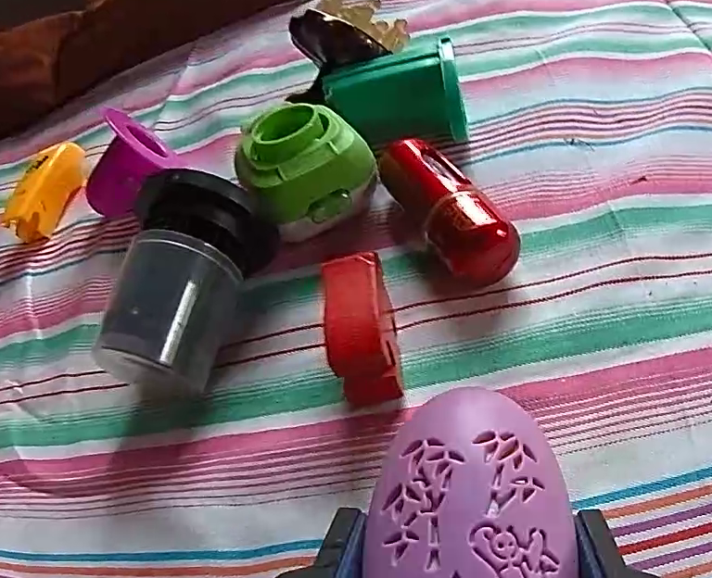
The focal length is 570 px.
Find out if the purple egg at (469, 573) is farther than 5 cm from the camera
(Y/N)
Y.
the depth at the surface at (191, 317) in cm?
Roughly 17.5 cm.
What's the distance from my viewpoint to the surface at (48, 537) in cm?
Roughly 17.0 cm.
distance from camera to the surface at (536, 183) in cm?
Roughly 21.2 cm.
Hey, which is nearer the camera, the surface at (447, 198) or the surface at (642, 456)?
The surface at (642, 456).
